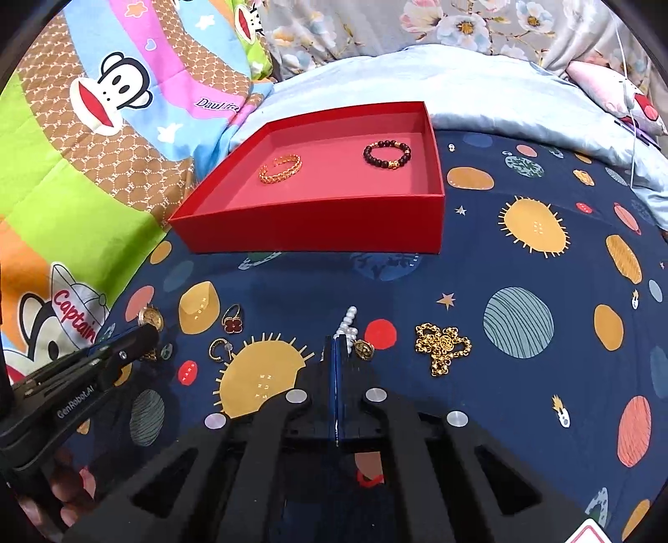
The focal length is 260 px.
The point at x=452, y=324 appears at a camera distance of 140 mm.
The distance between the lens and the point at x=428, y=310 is 148 mm.
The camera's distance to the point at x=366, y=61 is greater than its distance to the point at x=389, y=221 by 552 mm.
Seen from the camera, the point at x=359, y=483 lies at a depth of 99 mm.
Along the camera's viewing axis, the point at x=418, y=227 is 156 mm out.
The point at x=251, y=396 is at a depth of 142 mm.
